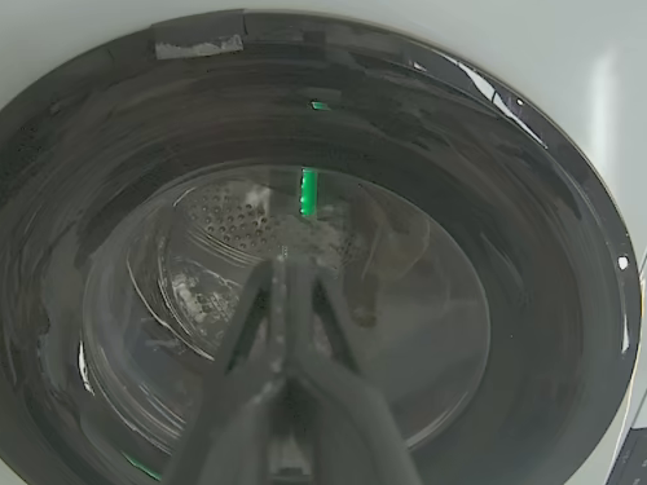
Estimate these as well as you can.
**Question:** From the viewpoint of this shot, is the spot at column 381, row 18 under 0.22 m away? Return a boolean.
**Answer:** false

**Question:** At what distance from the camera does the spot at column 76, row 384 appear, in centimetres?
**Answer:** I'd estimate 49.4 cm.

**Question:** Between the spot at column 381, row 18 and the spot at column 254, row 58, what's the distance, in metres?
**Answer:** I'd say 0.075 m.

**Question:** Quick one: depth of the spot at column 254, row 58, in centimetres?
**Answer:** Maybe 34.2 cm.

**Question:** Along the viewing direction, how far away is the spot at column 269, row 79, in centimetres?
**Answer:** Looks like 35.0 cm.

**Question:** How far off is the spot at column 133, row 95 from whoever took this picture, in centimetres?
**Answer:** It's roughly 35.3 cm from the lens.

